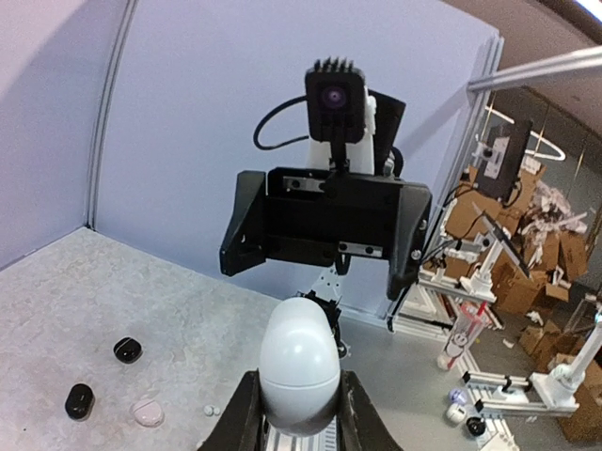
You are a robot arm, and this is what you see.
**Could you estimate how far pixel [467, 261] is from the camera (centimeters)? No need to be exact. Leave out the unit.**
129

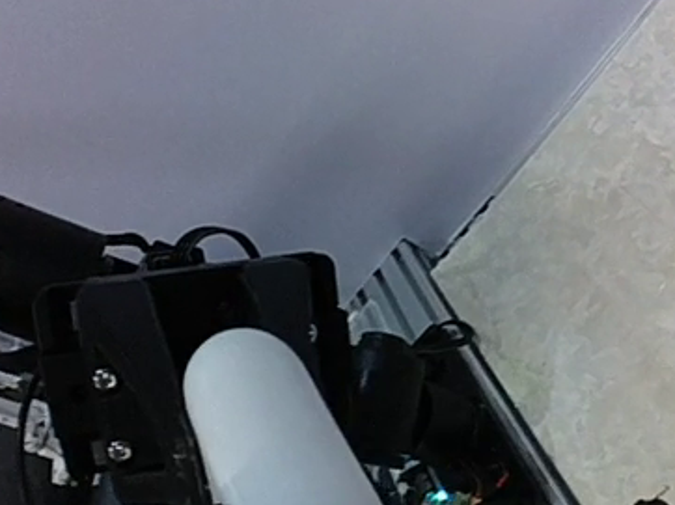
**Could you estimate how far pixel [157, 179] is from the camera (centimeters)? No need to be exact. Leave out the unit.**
53

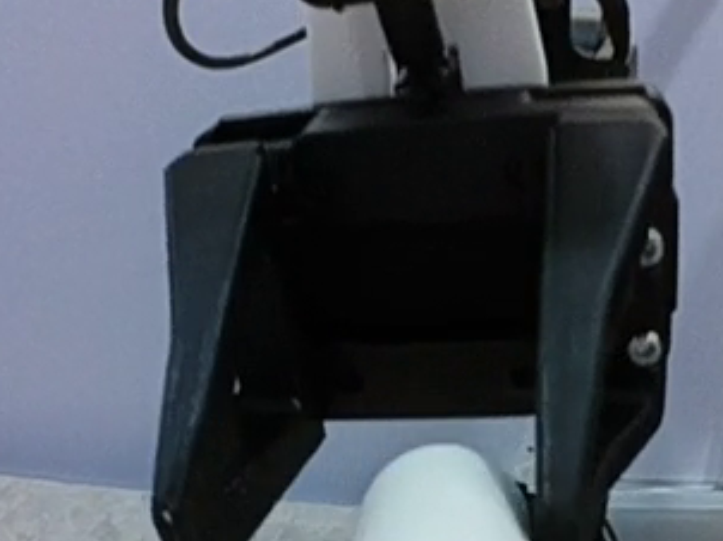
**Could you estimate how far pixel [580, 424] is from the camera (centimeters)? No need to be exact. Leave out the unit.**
10

